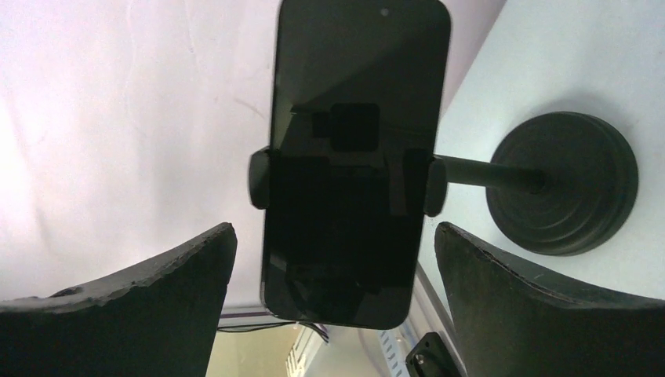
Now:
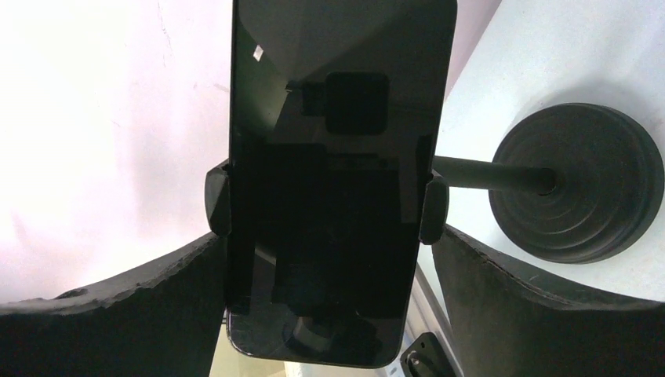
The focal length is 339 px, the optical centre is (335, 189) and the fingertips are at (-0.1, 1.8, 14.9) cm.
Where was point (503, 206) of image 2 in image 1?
[498, 204]
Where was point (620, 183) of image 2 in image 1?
[600, 180]
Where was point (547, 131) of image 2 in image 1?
[537, 136]
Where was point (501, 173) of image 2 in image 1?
[497, 173]
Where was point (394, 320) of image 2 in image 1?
[395, 288]
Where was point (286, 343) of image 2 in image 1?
[299, 307]
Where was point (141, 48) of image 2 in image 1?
[170, 65]
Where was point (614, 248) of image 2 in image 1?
[597, 239]
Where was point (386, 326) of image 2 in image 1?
[386, 295]
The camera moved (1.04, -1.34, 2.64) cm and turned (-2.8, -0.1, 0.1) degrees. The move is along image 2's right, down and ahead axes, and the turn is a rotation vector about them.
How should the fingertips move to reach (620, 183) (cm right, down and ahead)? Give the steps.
Match in image 1: (600, 180)
Lens distortion: small
Without the rotation = (600, 180) rotated by (2.8, 0.1, -0.1) degrees = (602, 163)
Shift in y = 163 - 183 = -20 px
Pixels from centre = 163 - 189 = -26 px
Depth = (focal length × move down - pixels from centre × move ahead) / shift = (339 × (-1.34) - (-26) × 2.64) / (-20) = (-454.26 - (-68.64)) / (-20) = -385.62 / (-20) = 19.3 cm
Right of the camera ≈ 16.5 cm
Down from the camera ≈ -0.3 cm
Offset = (right, down, depth) - fingertips = (16.5, -0.3, 19.3) - (-0.1, 1.8, 14.9) = (16.6, -2.1, 4.4) cm
Between the fingers? no
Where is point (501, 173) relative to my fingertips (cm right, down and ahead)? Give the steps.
Match in image 1: (497, 173)
Lens distortion: small
Without the rotation = (497, 173) rotated by (2.8, 0.1, -0.1) degrees = (498, 156)
Shift in y = 156 - 173 = -17 px
Pixels from centre = 156 - 189 = -33 px
Depth = (focal length × move down - pixels from centre × move ahead) / shift = (339 × (-1.34) - (-33) × 2.64) / (-17) = (-454.26 - (-87.12)) / (-17) = -367.14 / (-17) = 21.6 cm
Right of the camera = (x - centre x) × depth / focal length = (501 - 335) × 21.6 / 339 = 10.6 cm
Down from the camera = (y - centre y) × depth / focal length = (173 - 189) × 21.6 / 339 = -1.0 cm
Offset = (right, down, depth) - fingertips = (10.6, -1.0, 21.6) - (-0.1, 1.8, 14.9) = (10.7, -2.8, 6.7) cm
Between the fingers? no
